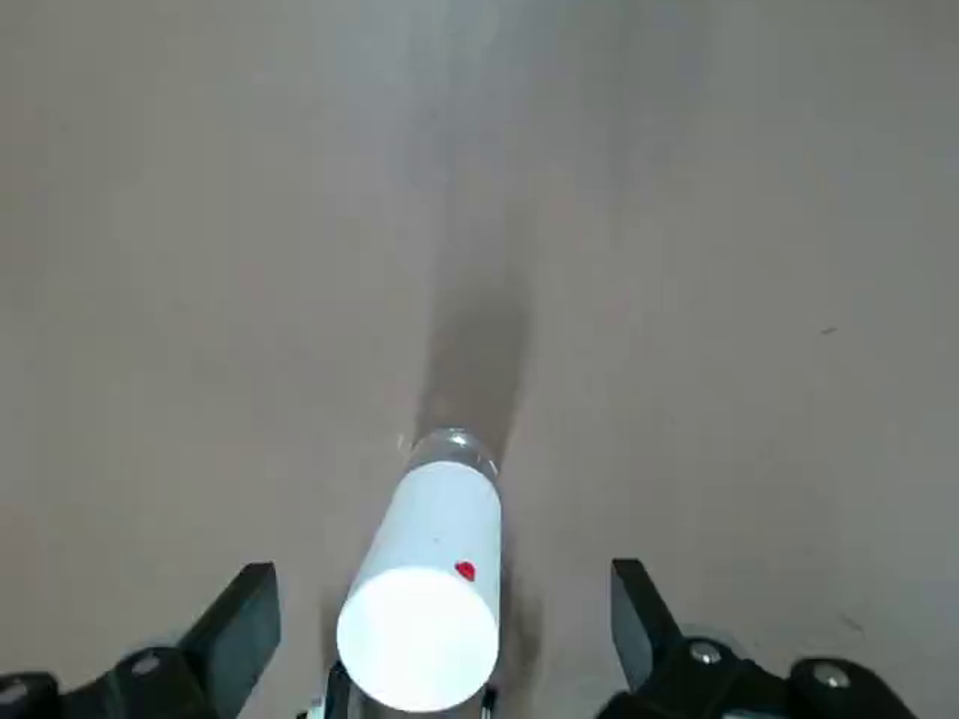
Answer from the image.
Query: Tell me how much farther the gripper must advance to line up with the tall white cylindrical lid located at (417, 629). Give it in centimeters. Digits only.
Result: 4.7
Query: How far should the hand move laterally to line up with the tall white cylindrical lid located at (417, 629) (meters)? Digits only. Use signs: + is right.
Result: -0.015
